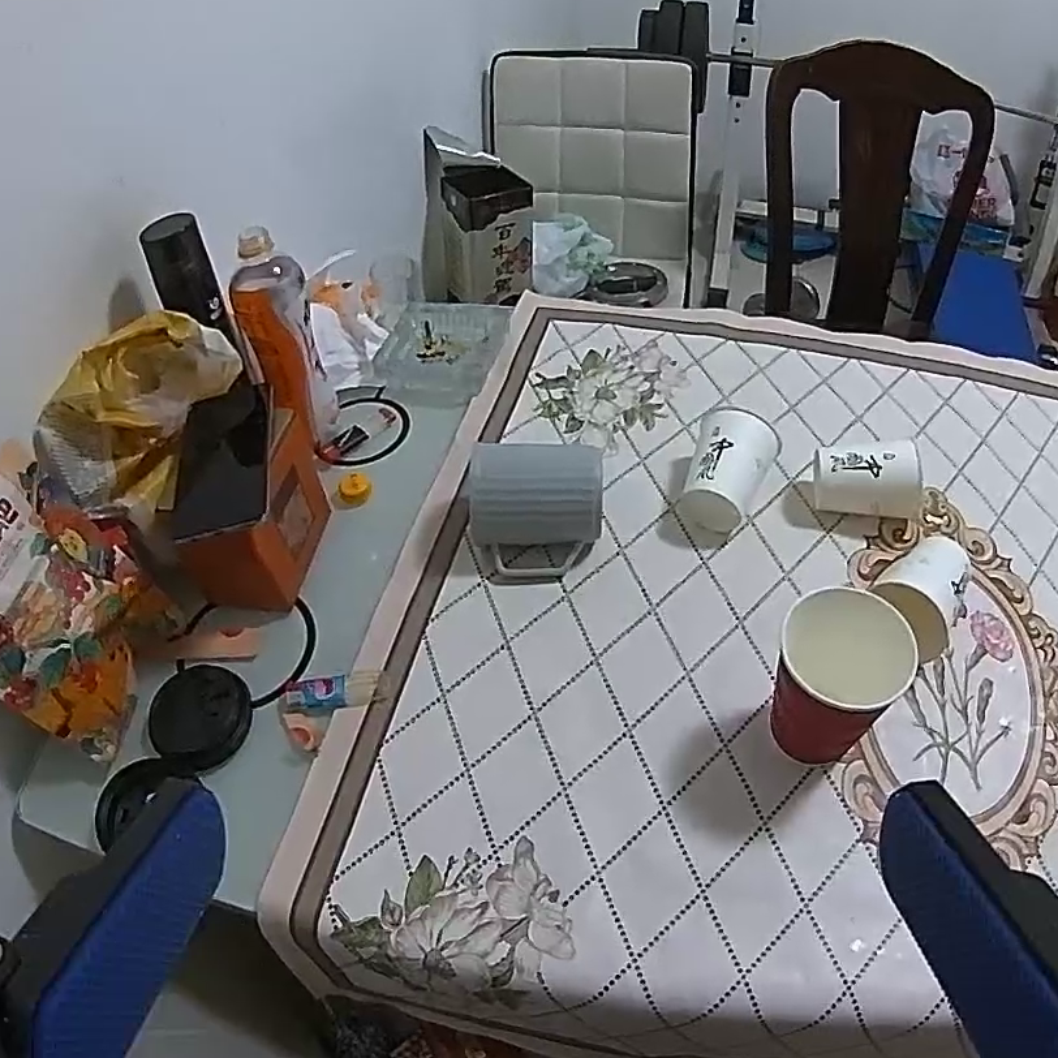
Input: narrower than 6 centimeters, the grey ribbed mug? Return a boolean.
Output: False
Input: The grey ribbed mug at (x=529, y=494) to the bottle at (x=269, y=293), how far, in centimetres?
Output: Around 28.3 centimeters
